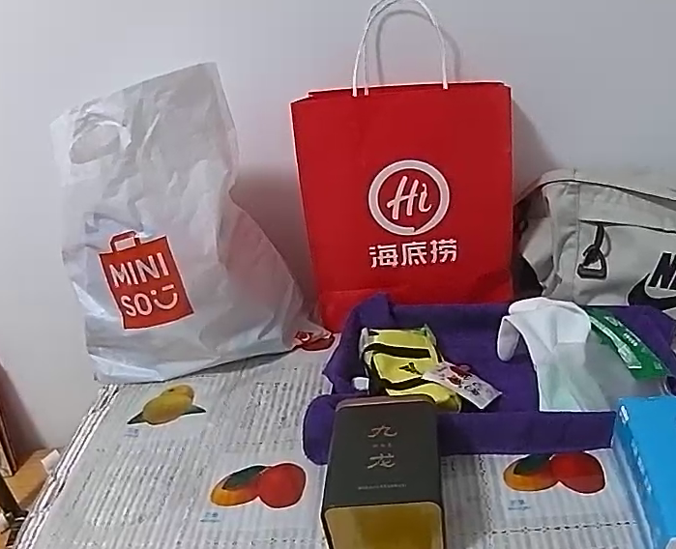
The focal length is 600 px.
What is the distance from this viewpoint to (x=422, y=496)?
352 millimetres

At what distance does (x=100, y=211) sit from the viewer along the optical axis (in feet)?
1.840

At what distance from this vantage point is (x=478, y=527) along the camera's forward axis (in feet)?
1.299

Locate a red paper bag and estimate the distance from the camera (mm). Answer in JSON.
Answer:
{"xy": [406, 196], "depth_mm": 640}

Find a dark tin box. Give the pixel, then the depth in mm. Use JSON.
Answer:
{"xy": [384, 481], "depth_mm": 369}

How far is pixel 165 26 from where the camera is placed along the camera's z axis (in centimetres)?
68.9

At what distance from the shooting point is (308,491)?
46.0 cm

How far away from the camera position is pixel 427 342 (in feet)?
1.892

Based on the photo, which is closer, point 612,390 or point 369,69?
point 612,390

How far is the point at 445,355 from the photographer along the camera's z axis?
618 mm

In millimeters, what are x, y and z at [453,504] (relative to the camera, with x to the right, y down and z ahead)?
(86, 174, 421)

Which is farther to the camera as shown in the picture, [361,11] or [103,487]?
[361,11]

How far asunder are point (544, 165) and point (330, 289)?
1.052 feet

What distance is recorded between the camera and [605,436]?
44.8cm

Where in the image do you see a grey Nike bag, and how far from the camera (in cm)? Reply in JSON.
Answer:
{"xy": [662, 254], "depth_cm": 59.7}

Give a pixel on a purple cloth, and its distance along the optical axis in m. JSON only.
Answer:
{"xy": [484, 430], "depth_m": 0.462}

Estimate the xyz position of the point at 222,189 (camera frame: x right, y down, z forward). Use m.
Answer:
(-0.115, -0.087, 0.583)

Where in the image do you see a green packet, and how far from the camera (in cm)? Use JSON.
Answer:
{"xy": [624, 346], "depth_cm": 50.8}

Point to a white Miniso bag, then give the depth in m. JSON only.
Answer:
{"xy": [164, 235], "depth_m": 0.568}

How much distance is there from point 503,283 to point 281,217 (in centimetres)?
29.6

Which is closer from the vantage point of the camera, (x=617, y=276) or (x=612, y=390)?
(x=612, y=390)

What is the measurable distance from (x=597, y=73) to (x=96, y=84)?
632 millimetres

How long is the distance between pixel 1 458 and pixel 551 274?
0.869 meters
